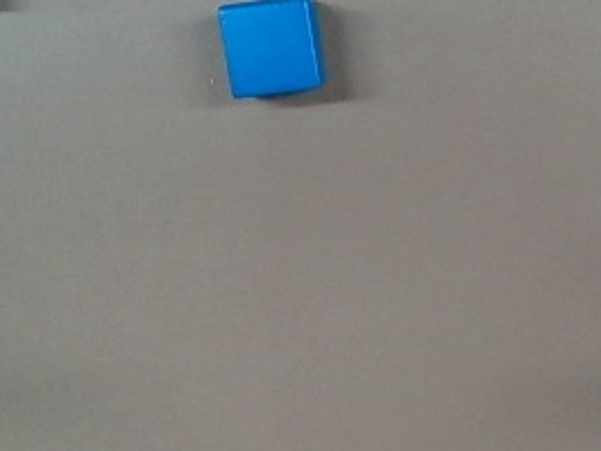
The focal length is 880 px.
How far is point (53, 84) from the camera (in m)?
0.531
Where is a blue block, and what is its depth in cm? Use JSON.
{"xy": [268, 35], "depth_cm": 47.6}
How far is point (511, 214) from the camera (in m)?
0.553
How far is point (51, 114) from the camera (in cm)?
53.6
